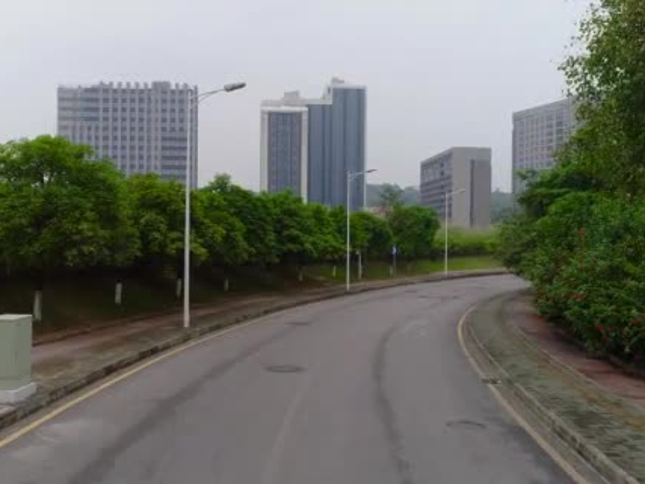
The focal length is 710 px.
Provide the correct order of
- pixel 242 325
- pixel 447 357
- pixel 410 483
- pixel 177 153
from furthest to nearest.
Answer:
pixel 177 153, pixel 242 325, pixel 447 357, pixel 410 483

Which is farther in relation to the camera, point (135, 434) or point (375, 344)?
point (375, 344)

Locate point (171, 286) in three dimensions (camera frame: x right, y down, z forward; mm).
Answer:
(-7114, 2098, 33194)

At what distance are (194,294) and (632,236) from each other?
2253cm

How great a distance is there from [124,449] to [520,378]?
7922mm

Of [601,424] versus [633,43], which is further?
[633,43]

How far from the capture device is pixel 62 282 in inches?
1042

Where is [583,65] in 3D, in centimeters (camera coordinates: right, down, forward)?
(738, -498, 2038)

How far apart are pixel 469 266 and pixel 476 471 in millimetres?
68448

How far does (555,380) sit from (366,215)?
4325 cm

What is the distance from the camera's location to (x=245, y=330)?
910 inches

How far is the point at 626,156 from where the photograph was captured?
66.2ft

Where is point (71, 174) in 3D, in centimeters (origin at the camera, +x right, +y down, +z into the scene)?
(-732, -196, 2047)

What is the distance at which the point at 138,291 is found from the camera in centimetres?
3027

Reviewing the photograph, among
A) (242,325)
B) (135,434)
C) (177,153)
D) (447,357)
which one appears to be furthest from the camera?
(177,153)

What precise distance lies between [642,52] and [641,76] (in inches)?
22.7

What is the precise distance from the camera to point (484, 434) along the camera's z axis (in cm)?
931

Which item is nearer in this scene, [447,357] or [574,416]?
[574,416]

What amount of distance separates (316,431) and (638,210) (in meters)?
10.8

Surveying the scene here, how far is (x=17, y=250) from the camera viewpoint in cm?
1972

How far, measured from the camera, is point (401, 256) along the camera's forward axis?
65377 millimetres

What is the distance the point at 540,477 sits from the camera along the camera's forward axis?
751 cm

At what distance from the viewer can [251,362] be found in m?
15.9
